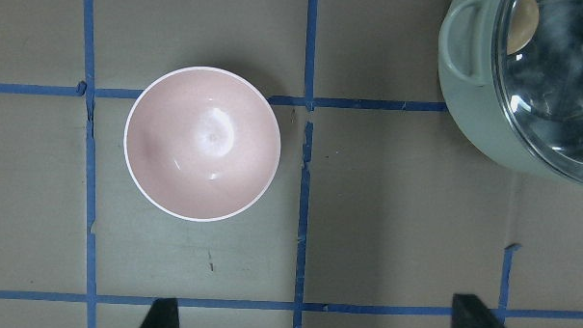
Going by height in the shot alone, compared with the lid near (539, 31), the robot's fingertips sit lower.
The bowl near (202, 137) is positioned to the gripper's left.
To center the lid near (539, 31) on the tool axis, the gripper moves 25.0 centimetres right and 14.3 centimetres up.
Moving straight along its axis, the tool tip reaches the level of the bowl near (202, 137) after 33.3 centimetres.
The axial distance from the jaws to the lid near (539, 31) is 30.0 centimetres.
